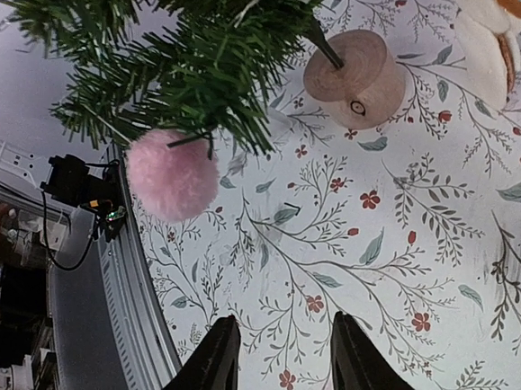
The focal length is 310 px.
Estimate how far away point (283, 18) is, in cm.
16.2
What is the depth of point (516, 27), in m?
0.128
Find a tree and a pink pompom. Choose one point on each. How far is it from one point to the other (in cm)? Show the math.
Tree: at (166, 93), depth ~ 15.8 cm
Pink pompom: at (173, 181), depth ~ 14.2 cm
Difference across the image ~ 4.9 cm
Depth difference = 15.8 - 14.2 = 1.6 cm
Straight-line distance = sqrt(difference across the image**2 + depth difference**2) = sqrt(4.9**2 + 1.6**2) = 5.2 cm
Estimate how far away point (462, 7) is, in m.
0.156
